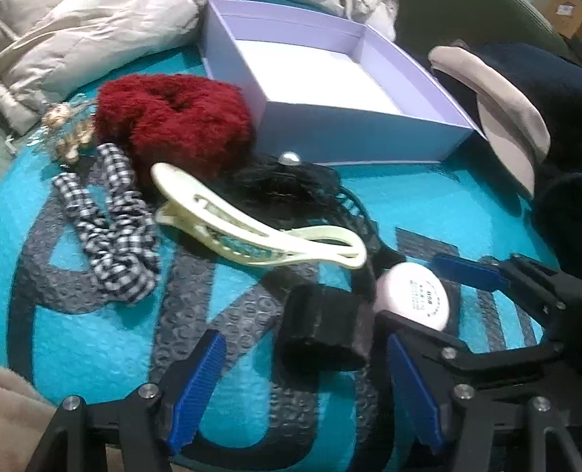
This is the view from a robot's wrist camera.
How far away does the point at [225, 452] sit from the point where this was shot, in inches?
4.1 inches
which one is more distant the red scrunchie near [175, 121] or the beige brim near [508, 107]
the beige brim
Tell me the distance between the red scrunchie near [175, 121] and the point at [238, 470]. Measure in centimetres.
17.7 centimetres
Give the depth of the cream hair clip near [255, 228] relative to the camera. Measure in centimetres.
14.8 centimetres
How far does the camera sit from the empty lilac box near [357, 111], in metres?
0.171 metres
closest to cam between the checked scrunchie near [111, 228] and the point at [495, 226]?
the checked scrunchie near [111, 228]
